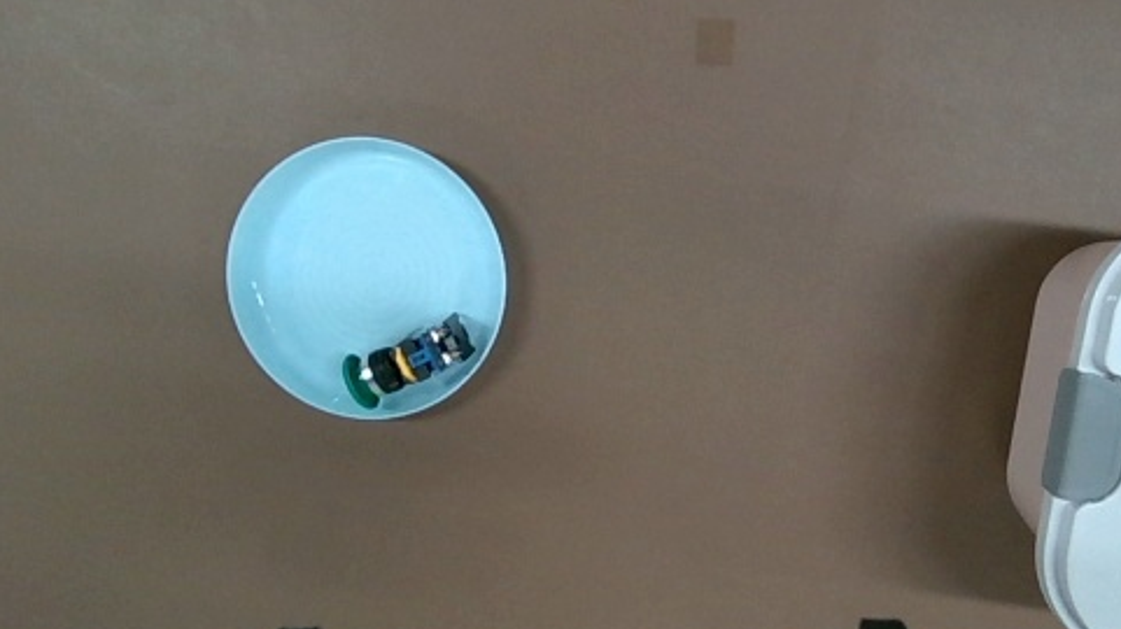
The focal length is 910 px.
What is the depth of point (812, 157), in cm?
58.1
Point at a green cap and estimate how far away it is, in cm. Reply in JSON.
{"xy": [411, 362], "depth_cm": 57.2}
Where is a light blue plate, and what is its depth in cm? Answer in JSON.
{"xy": [348, 257], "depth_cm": 60.1}
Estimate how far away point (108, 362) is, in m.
0.619
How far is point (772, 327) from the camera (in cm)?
59.6
